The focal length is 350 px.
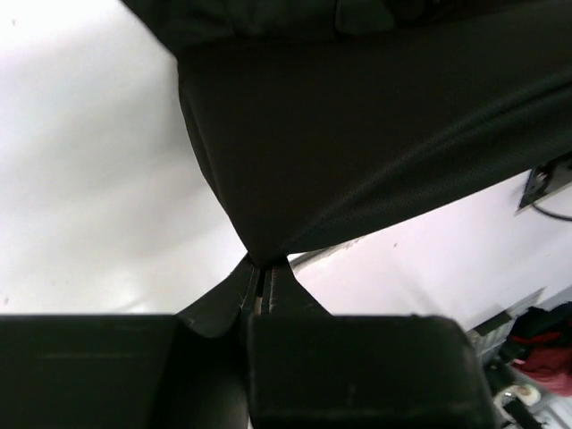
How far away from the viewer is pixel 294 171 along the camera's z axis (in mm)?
141

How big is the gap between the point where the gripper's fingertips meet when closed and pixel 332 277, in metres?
0.31

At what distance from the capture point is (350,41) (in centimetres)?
23.5

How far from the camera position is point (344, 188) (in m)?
0.13

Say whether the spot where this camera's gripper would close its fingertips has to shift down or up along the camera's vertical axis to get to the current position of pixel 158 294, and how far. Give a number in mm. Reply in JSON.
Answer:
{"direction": "down", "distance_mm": 60}

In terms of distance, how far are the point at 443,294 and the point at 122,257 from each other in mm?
532

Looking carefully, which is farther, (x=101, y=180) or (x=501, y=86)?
(x=101, y=180)

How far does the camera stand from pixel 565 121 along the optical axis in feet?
0.53

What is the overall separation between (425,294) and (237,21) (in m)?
0.52

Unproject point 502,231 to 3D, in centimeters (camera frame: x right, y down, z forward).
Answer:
(35.4, 2.2, 55.1)

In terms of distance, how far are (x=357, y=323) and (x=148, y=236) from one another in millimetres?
295

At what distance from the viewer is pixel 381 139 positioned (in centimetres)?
14.7

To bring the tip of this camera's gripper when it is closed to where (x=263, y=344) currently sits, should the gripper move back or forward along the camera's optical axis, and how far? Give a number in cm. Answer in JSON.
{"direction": "back", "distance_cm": 11.6}

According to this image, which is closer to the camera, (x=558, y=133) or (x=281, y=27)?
(x=558, y=133)

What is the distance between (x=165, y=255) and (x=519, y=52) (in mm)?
293

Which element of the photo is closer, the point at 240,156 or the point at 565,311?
the point at 240,156

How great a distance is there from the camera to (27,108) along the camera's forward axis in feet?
0.69

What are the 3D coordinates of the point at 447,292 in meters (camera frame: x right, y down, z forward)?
(0.296, 0.132, 0.615)

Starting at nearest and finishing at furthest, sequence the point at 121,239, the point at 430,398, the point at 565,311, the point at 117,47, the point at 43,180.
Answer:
the point at 430,398 < the point at 117,47 < the point at 43,180 < the point at 121,239 < the point at 565,311

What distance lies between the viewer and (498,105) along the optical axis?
151 millimetres

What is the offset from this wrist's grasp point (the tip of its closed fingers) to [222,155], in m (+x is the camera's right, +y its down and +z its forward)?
(-0.019, -0.043, 0.001)

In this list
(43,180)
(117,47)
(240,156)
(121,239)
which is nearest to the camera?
(240,156)

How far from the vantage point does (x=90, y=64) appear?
20.9 centimetres

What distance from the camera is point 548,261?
2.354 ft

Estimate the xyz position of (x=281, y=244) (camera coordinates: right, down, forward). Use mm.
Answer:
(1, 9, 124)

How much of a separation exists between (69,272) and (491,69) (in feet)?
1.07

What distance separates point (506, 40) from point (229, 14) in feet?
0.51
